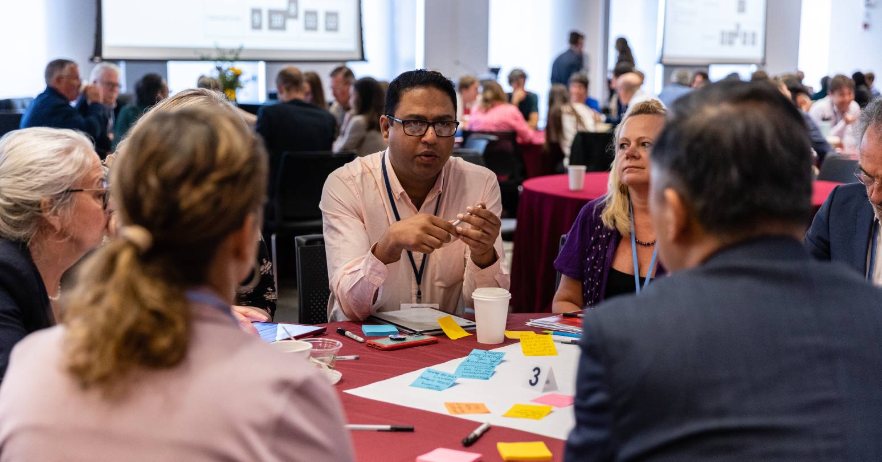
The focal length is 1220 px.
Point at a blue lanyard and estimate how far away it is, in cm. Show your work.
Position in the image: (410, 254)
Edges: (384, 152), (421, 302)
Size in pixels = √((421 − 384)² + (302 − 152)²) = 154 px
Physical size ≈ 30.7 cm
Distance from the camera = focal length × physical size ÷ size in pixels = 1220 × 30.7 ÷ 154 = 243.2 cm
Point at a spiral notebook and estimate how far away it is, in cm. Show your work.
Position in the image: (419, 320)
Edges: (368, 318), (474, 324)
Size in pixels = √((474 − 368)² + (324 − 318)²) = 106 px
Physical size ≈ 19.0 cm
Distance from the camera = focal length × physical size ÷ size in pixels = 1220 × 19.0 ÷ 106 = 218.7 cm
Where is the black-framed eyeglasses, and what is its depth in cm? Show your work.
Position in the image: (425, 125)
Edges: (386, 116), (455, 129)
Size in pixels = √((455 − 386)² + (129 − 116)²) = 70 px
Physical size ≈ 13.7 cm
Distance from the camera = focal length × physical size ÷ size in pixels = 1220 × 13.7 ÷ 70 = 238.8 cm
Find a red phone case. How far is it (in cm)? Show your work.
Position in the image: (400, 343)
Edges: (368, 344), (437, 340)
Size in pixels = √((437 − 368)² + (344 − 340)²) = 69 px
Physical size ≈ 11.6 cm
Distance from the camera = focal length × physical size ÷ size in pixels = 1220 × 11.6 ÷ 69 = 205.1 cm
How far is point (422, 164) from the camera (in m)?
2.397
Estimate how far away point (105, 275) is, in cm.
136.4
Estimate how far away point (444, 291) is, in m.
2.466
